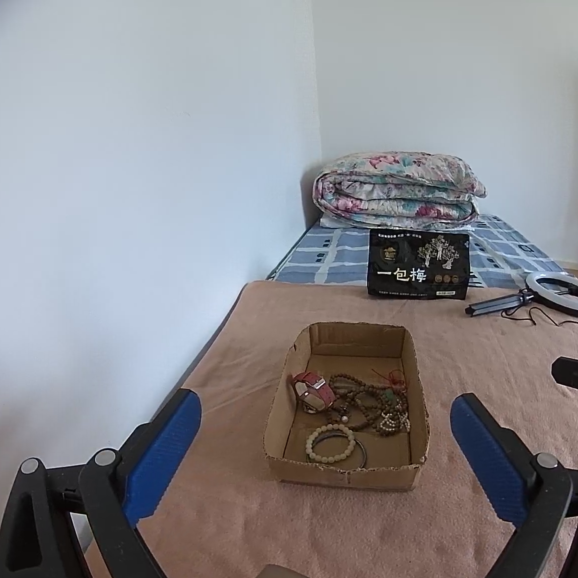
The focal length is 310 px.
the black snack bag at (409, 262) span across:
0.147m
the cardboard box at (361, 350) depth value:
0.505m
the black snack bag at (409, 262) distance from lens:
0.658m
